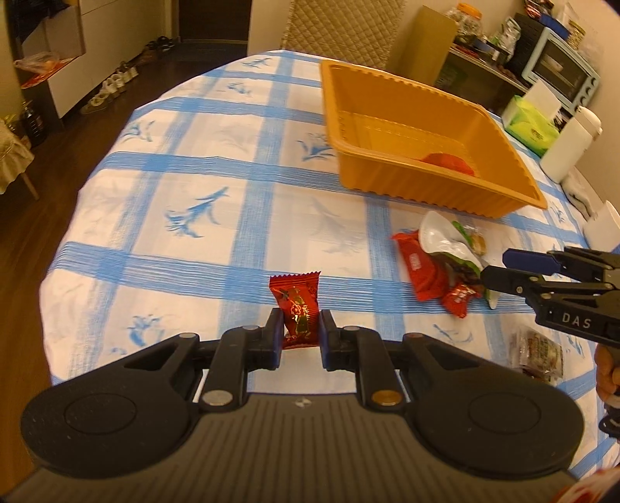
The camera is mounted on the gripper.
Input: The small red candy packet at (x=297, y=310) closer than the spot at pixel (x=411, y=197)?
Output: Yes.
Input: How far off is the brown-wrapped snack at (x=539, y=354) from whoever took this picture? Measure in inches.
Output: That's 7.4 in.
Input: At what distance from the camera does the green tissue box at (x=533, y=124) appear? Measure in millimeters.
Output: About 447 mm.
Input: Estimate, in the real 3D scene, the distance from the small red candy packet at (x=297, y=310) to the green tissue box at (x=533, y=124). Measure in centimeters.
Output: Straight line: 66.7 cm.
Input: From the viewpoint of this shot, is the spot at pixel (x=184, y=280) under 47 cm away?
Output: Yes.
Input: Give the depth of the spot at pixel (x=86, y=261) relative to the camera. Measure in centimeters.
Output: Roughly 19.5 cm from the viewpoint.
